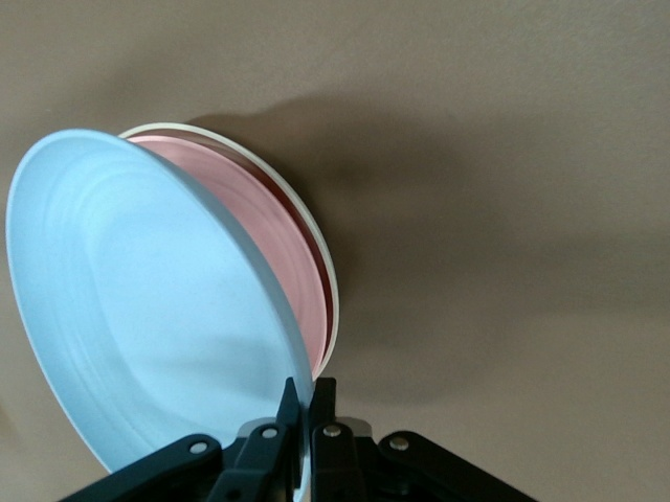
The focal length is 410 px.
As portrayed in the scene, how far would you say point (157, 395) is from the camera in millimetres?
235

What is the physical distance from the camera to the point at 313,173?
8.95 inches

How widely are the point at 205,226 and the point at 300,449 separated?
10.5 centimetres

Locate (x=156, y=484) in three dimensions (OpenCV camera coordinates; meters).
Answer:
(-0.043, 0.055, 0.095)

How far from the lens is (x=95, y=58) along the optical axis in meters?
0.251

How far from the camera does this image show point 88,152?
0.576 ft

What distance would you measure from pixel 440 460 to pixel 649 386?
17.3 cm

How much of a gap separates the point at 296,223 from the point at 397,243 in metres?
0.059

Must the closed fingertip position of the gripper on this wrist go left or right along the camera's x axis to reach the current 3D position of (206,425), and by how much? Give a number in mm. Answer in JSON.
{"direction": "left", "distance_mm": 62}

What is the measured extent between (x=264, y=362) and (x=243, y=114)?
0.138 meters

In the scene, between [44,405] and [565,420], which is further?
[44,405]

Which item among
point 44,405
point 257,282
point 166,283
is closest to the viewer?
point 257,282

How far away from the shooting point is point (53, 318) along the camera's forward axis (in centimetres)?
22.4

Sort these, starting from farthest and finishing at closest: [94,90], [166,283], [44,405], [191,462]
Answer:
[44,405] > [94,90] > [166,283] > [191,462]

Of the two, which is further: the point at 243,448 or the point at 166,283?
the point at 166,283

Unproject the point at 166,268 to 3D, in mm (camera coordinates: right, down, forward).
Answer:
(-86, 8, 204)

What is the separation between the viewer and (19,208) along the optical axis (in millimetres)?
193

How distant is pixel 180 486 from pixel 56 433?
42.3 cm

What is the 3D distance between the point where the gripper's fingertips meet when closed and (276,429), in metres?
0.047

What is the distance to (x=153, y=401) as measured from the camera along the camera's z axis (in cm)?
23.5

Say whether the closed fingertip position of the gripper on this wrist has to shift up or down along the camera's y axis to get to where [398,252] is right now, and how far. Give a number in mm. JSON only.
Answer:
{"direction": "up", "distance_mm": 60}

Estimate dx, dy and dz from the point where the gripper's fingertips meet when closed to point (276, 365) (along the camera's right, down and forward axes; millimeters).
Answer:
(-18, -6, 29)

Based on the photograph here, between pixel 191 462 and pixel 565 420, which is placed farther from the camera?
pixel 565 420

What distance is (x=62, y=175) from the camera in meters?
0.185

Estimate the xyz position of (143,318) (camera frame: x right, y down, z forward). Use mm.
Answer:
(-107, 37, 223)

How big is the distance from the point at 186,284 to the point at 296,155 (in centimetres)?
9.2

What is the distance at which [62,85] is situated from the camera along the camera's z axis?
0.269 metres
